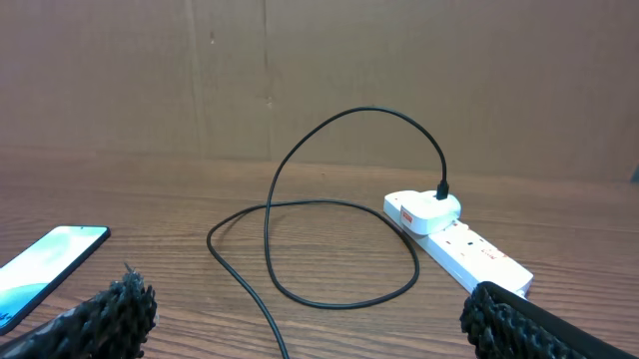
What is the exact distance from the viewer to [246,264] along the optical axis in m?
0.375

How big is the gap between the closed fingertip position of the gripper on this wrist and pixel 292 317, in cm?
23.6

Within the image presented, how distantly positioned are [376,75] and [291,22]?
0.171 meters

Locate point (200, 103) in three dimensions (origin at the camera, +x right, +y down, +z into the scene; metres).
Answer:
(-0.224, -0.144, 0.623)

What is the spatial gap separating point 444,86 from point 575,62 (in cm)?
20.0

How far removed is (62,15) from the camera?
0.588 meters

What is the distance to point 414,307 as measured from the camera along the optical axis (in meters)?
0.319

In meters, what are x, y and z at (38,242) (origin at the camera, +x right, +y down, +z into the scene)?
(-0.341, 0.079, 0.393)

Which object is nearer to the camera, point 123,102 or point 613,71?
point 613,71

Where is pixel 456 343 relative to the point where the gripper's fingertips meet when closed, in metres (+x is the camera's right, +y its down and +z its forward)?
(0.123, 0.111, 0.188)

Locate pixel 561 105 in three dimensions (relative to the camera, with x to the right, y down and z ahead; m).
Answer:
(0.414, -0.123, 0.542)

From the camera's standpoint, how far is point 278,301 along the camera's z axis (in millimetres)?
326

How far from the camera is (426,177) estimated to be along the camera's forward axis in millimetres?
585

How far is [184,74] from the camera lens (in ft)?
1.979

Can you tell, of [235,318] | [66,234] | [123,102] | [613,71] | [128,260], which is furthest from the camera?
[123,102]

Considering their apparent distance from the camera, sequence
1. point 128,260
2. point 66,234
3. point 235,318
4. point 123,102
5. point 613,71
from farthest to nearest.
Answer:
point 123,102 > point 613,71 > point 66,234 > point 128,260 > point 235,318

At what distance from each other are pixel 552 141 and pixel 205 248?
0.599 m

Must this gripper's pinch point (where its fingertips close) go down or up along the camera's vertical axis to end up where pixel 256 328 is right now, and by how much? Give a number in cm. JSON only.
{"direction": "down", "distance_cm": 10.4}

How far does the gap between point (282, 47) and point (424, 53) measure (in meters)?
0.242

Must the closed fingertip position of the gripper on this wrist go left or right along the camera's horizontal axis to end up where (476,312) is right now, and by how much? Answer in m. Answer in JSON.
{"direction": "right", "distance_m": 0.047}

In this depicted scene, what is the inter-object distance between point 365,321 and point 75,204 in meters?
0.466

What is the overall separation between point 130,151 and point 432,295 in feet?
2.132

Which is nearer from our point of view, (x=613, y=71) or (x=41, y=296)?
(x=41, y=296)

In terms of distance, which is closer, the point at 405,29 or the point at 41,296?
the point at 41,296

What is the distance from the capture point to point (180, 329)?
29.5 centimetres

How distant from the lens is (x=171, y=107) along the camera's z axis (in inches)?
24.93

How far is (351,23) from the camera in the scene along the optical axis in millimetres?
532
